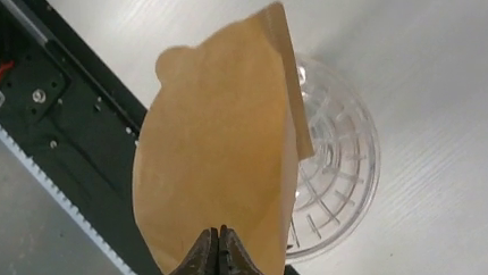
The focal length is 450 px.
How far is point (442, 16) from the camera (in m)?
0.363
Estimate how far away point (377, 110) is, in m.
0.394
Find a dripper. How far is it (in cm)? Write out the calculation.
Position in the image: (335, 167)
Opposite edges: (331, 248), (339, 72)
Apparent span = sqrt((339 - 331)**2 + (248 - 72)**2) = 176 px
True span ~ 16.8 cm
Distance = focal length * true span / apparent span = 450 * 16.8 / 176 = 43.0 cm
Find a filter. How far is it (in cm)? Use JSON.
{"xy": [218, 150], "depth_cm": 17.3}
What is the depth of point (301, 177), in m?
0.427
